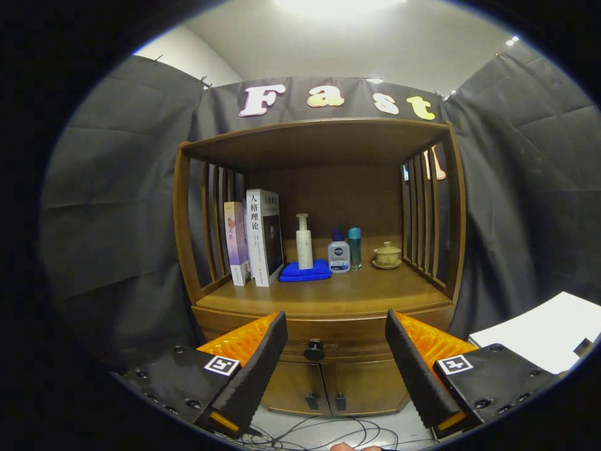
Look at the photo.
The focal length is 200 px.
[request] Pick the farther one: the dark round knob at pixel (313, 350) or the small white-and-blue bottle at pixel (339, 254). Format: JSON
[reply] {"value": "small white-and-blue bottle"}
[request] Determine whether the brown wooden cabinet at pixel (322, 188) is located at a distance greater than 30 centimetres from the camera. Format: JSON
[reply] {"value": true}
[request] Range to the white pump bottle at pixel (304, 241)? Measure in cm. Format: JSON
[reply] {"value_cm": 60}
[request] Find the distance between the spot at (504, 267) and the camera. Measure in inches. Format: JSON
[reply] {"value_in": 22}
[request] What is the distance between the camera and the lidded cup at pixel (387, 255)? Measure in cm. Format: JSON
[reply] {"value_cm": 53}
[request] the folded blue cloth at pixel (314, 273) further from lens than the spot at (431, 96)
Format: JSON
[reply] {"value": false}
